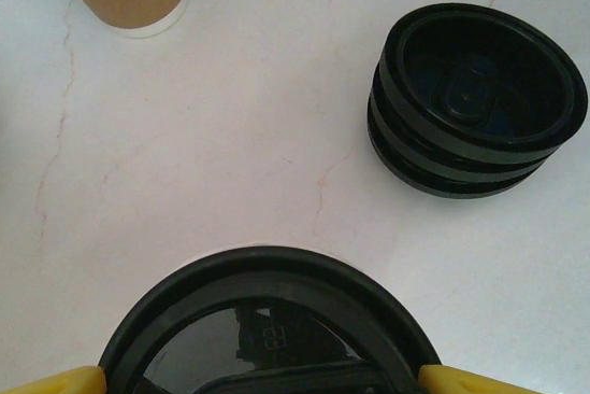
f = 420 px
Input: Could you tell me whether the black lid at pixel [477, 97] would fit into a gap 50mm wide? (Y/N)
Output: N
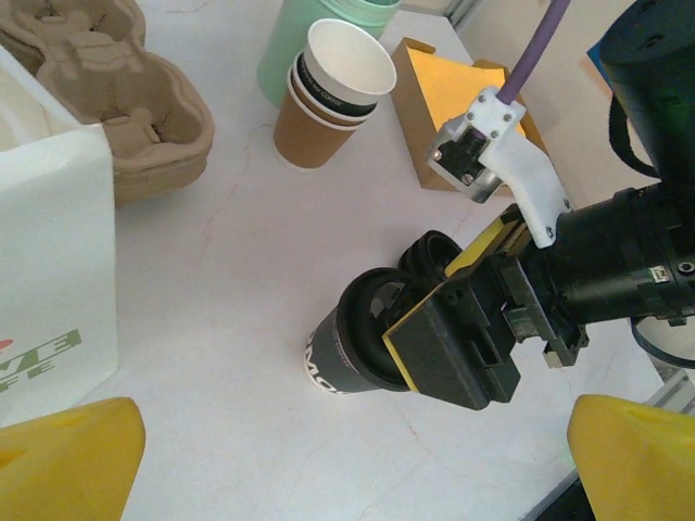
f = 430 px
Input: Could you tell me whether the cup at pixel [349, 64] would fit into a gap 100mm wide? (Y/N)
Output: Y
